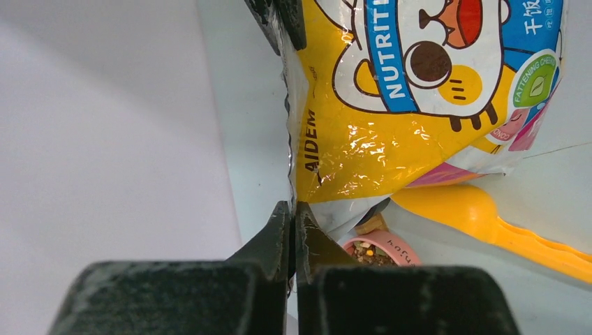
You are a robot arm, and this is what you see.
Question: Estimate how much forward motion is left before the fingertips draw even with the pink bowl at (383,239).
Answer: roughly 10.6cm

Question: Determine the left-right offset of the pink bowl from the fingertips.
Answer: right by 11.7cm

